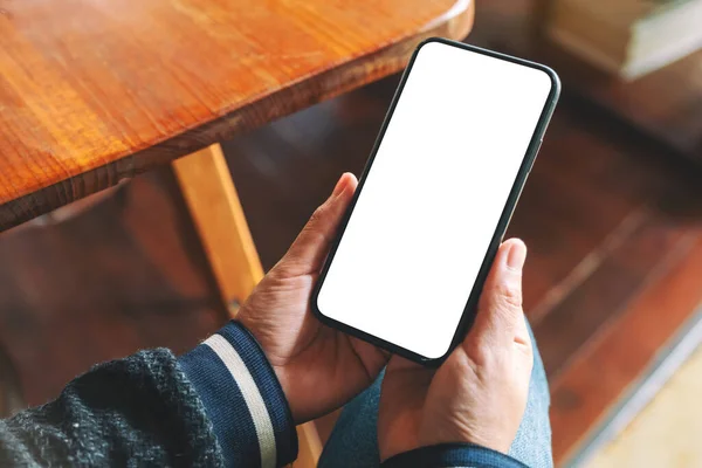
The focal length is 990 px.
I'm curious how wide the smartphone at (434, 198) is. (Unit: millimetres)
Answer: About 71 millimetres, judging by the image.
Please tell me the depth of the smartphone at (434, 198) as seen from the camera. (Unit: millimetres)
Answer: I'd say 468 millimetres.
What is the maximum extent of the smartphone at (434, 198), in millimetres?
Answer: About 148 millimetres.
